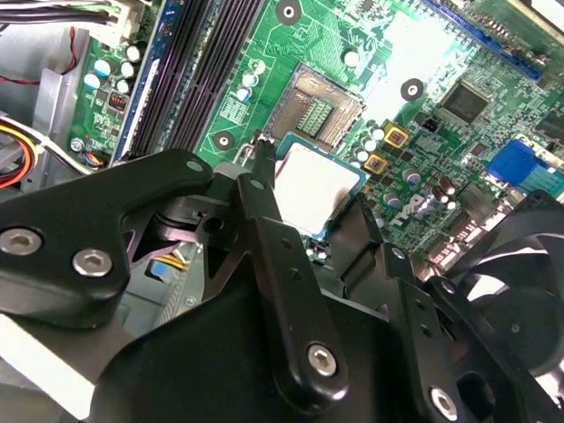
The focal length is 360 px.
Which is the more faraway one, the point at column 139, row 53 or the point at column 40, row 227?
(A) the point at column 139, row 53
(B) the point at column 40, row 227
A
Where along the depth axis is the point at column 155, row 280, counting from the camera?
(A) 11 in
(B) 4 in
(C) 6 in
A
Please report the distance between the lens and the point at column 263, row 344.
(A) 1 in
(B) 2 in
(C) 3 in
C
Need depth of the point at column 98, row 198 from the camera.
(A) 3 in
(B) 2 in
A
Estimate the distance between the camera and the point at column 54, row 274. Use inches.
2 in.
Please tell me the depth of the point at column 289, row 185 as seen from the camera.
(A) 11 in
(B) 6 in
B
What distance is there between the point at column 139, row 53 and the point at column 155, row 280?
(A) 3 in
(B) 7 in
B
